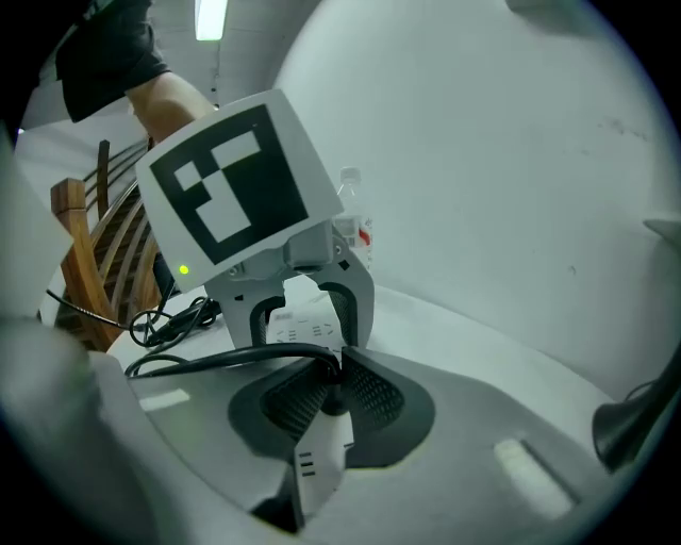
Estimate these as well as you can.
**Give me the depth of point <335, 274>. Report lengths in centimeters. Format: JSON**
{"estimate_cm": 13.2}

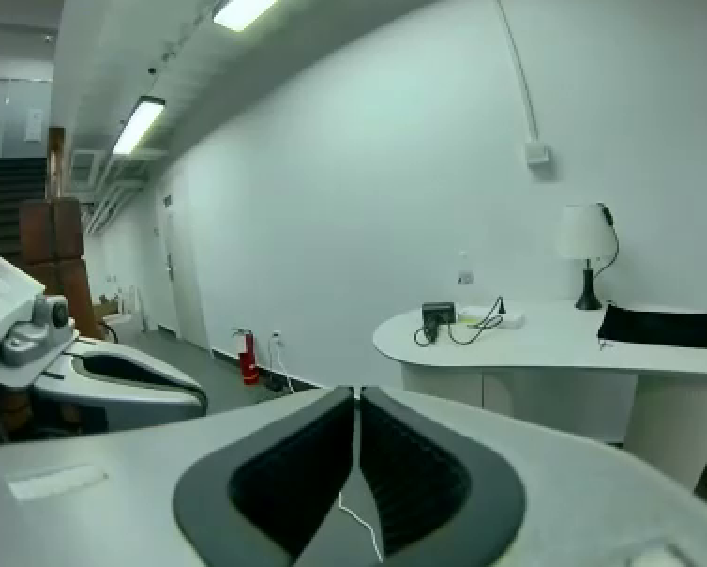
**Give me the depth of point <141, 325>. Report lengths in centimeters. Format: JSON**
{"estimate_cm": 442.4}

